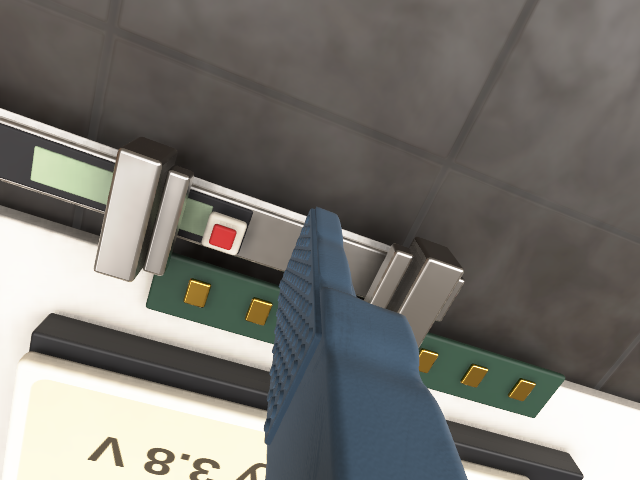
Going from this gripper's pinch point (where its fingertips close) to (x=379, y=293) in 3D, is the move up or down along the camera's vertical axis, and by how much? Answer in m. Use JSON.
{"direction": "down", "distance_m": 0.024}

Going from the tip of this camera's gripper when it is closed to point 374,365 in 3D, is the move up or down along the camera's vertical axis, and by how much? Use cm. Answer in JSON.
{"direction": "down", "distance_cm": 2.0}

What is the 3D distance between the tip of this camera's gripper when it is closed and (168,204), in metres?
0.07

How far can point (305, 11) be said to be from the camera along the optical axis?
0.20m

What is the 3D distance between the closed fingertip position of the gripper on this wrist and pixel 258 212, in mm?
70

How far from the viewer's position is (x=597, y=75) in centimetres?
21.6

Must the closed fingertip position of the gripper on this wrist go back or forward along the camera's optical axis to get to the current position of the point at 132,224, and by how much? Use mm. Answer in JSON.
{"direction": "forward", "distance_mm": 36}

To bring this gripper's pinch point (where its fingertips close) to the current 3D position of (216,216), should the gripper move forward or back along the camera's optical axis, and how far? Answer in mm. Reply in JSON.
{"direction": "forward", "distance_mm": 54}

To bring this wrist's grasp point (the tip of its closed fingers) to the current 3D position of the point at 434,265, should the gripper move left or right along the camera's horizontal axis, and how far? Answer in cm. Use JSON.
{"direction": "right", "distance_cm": 6.2}

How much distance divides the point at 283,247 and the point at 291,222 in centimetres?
1.4

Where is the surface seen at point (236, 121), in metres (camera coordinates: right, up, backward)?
(-0.043, 0.061, -0.218)

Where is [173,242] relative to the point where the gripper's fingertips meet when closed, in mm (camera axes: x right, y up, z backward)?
(-58, 1, -50)

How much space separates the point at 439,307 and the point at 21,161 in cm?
20.5

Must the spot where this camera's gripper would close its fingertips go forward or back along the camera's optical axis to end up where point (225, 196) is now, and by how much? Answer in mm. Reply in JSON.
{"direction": "forward", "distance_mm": 62}

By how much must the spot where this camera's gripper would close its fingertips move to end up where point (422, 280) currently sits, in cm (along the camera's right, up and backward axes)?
(5.7, -1.7, -5.3)

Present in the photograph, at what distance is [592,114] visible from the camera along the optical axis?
0.22 meters

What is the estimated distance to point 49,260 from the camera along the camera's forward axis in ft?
0.75

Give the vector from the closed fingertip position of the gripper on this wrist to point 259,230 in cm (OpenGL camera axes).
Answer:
(-2.1, 0.7, -6.9)

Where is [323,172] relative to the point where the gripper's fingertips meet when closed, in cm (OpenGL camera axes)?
(1.1, 3.9, -8.7)
